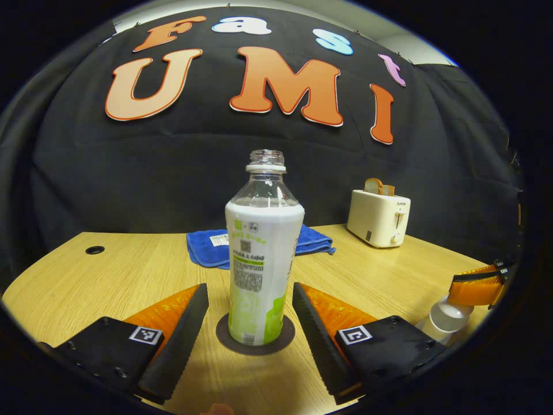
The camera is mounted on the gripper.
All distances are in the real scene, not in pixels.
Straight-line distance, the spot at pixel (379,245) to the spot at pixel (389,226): 3.0 cm.
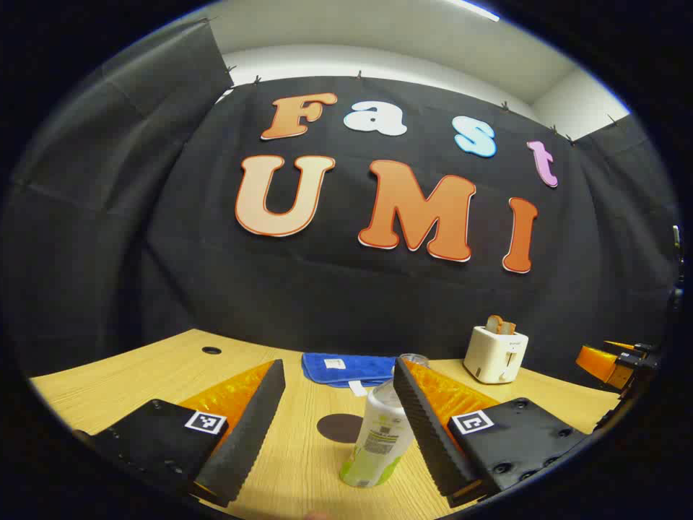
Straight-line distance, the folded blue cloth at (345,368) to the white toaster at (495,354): 40.8 cm.
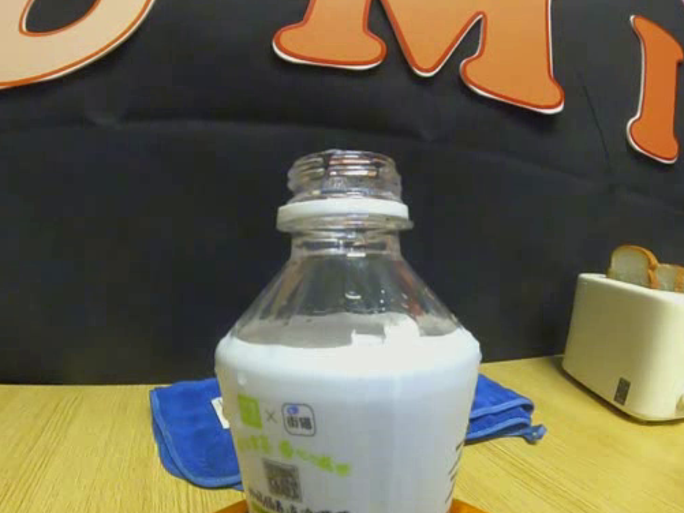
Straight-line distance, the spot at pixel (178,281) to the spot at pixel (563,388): 21.6 cm.
